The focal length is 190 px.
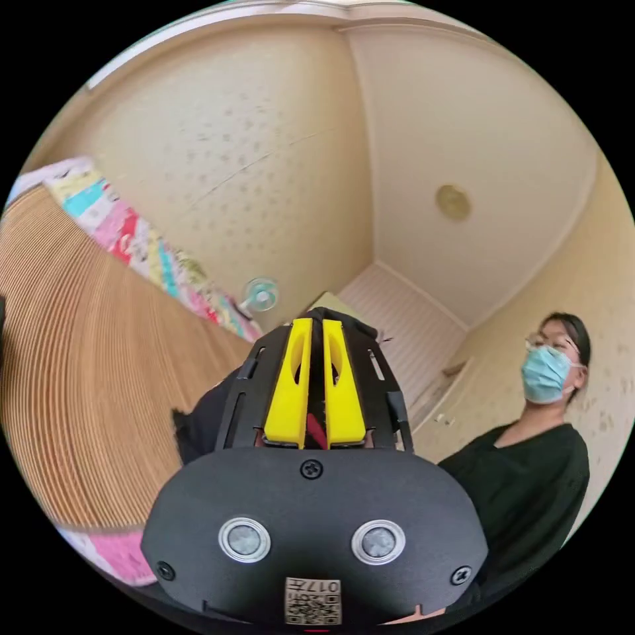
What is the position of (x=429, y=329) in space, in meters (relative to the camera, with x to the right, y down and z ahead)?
(1.821, 0.100, 2.841)

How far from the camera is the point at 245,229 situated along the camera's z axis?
155.0 cm

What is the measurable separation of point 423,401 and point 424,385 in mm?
245

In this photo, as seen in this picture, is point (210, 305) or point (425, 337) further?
point (425, 337)

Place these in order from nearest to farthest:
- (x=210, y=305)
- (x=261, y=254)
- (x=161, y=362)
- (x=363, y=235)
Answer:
(x=161, y=362), (x=210, y=305), (x=261, y=254), (x=363, y=235)

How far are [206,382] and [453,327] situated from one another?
11.336 feet

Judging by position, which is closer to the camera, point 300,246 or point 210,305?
point 210,305

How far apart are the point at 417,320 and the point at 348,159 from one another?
2.600m

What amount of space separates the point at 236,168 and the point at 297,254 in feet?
3.953

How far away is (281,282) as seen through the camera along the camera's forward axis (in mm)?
2287

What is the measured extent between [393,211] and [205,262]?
244.1cm

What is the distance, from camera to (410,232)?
7.599ft

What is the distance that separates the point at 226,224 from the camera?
1.396 m

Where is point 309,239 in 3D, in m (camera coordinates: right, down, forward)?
(-0.145, -1.013, 2.126)

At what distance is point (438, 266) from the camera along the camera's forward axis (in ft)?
7.854

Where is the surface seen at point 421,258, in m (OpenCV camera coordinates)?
(1.548, -0.994, 2.567)

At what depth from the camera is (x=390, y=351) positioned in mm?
2841

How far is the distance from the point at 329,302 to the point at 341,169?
1.909 meters

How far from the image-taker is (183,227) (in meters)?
1.150

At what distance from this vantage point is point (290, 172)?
1414 millimetres

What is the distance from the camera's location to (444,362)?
2583 mm

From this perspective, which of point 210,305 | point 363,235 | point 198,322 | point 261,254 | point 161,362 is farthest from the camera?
point 363,235
